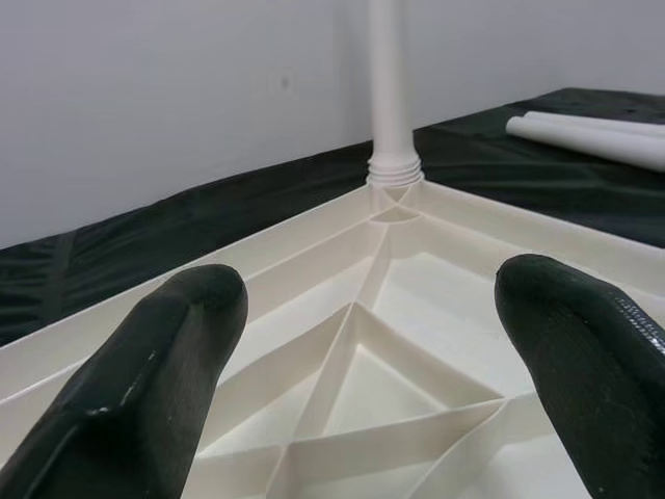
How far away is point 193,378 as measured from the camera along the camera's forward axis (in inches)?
2.93

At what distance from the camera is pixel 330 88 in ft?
1.872

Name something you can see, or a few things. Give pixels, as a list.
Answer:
- tabletop (395, 342)

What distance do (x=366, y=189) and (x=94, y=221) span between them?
32.5cm

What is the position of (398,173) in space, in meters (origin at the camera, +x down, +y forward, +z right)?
(-0.073, 0.405, 0.058)

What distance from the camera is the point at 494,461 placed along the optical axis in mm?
168

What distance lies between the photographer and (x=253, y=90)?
0.523 metres

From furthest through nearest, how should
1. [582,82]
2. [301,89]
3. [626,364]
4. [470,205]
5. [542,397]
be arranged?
[582,82]
[301,89]
[470,205]
[542,397]
[626,364]

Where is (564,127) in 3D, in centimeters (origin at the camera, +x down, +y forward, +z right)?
(-16.0, 55.4, 29.7)

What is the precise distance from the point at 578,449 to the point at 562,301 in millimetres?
27

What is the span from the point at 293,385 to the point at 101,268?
28.3cm

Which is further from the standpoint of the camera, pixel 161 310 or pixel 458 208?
pixel 458 208

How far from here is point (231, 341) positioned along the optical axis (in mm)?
96

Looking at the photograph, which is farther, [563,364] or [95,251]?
[95,251]

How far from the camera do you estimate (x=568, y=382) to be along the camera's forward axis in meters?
0.076

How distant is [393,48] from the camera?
1.198 ft

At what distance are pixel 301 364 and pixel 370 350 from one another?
0.146ft

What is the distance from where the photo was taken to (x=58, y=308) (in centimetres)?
35.1
